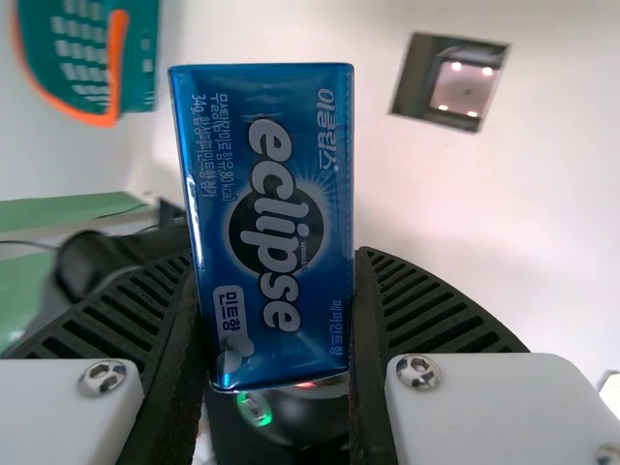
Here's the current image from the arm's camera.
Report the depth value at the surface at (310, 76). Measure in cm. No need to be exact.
approximately 8 cm

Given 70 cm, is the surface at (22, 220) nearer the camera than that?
no

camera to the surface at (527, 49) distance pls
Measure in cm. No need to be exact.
approximately 25 cm

